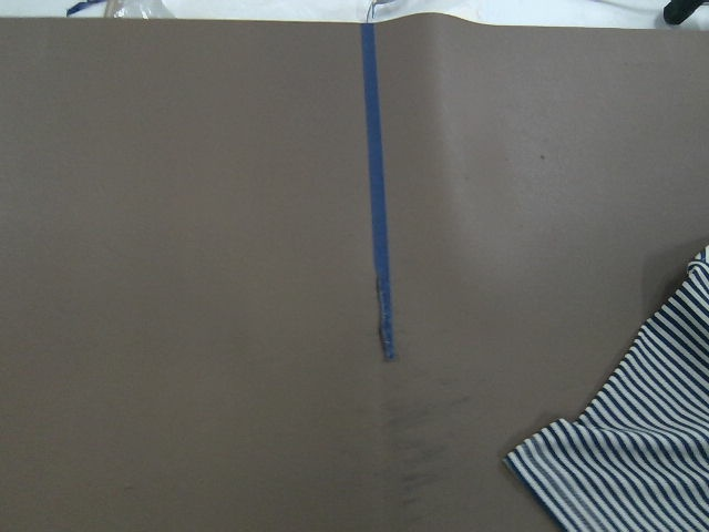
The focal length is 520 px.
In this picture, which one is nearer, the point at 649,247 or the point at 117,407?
the point at 117,407

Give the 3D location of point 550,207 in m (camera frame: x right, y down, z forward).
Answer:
(0.136, -0.043, 0.359)

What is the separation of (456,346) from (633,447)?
0.396ft

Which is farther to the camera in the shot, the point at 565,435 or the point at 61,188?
the point at 61,188

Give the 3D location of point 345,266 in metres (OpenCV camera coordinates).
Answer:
(-0.006, -0.002, 0.333)

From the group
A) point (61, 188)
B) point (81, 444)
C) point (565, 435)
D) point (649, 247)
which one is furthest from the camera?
point (649, 247)

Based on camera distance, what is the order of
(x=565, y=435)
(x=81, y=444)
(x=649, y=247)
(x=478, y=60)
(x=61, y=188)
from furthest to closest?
(x=478, y=60) → (x=649, y=247) → (x=61, y=188) → (x=565, y=435) → (x=81, y=444)

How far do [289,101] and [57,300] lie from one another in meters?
0.201

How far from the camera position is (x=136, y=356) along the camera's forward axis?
30.5 centimetres

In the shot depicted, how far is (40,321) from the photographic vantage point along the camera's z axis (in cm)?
30.7

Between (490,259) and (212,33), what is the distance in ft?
0.855

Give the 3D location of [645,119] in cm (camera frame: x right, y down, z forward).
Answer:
(21.9, -11.3, 38.8)

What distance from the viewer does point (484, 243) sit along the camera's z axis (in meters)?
0.346

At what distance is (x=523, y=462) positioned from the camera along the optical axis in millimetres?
304

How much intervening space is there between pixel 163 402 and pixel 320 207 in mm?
155

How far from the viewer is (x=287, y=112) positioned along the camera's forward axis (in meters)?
0.365

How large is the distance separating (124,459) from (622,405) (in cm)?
29.7

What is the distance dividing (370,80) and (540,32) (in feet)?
0.475

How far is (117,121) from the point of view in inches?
13.88

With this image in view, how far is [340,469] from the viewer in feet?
0.967

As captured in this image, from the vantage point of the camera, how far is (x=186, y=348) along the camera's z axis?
30.9 cm

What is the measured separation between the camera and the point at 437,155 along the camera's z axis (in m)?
0.364
